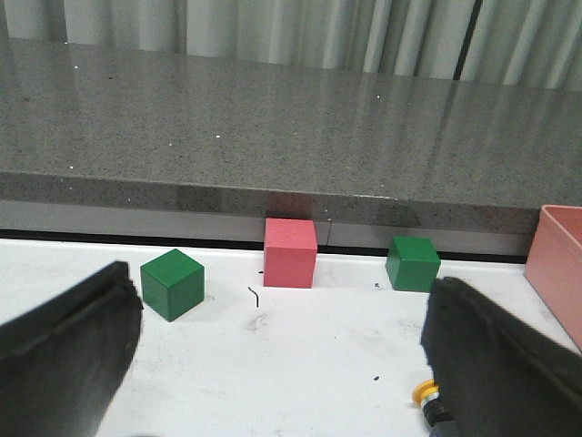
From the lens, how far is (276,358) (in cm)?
44.7

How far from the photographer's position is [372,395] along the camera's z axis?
0.42 m

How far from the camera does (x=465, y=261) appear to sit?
2.013ft

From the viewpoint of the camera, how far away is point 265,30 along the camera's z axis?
1062 mm

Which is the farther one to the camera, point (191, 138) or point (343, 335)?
point (191, 138)

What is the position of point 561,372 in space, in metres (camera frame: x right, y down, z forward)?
(0.041, 0.027, 0.069)

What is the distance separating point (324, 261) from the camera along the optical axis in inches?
23.12

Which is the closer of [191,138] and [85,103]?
[191,138]

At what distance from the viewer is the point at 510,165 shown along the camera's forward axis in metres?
0.69

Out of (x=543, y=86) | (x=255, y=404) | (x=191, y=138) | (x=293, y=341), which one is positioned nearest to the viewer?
(x=255, y=404)

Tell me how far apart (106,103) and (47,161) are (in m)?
0.22

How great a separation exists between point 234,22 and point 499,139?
661mm

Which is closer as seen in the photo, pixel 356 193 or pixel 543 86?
pixel 356 193

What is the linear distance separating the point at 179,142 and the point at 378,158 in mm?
292

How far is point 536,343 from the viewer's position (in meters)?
0.08

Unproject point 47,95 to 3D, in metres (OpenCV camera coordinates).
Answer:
(-0.406, -0.172, 0.749)

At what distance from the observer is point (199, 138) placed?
659mm

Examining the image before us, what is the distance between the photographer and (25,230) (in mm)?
574

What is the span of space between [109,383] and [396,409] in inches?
14.93

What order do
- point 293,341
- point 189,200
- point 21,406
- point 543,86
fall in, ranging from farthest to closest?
point 543,86
point 189,200
point 293,341
point 21,406

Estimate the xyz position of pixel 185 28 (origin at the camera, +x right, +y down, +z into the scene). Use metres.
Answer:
(-0.251, -0.403, 1.067)

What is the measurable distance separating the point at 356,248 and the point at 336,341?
16.2cm

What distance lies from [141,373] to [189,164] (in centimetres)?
26.6
